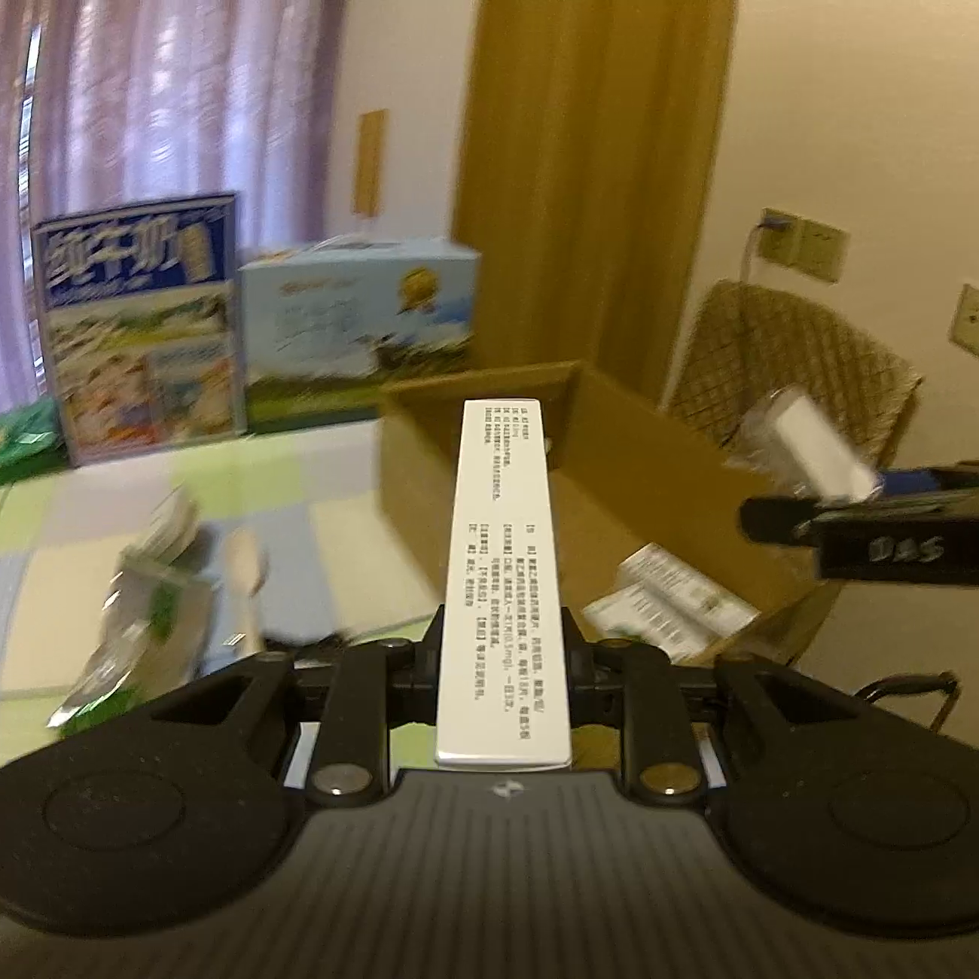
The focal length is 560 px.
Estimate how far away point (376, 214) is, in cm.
98.2
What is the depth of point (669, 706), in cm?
7.8
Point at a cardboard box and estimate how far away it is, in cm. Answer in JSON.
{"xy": [342, 321], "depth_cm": 58.7}
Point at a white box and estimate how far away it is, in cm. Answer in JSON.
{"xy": [504, 702], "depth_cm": 9.3}
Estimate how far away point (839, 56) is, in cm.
58.9
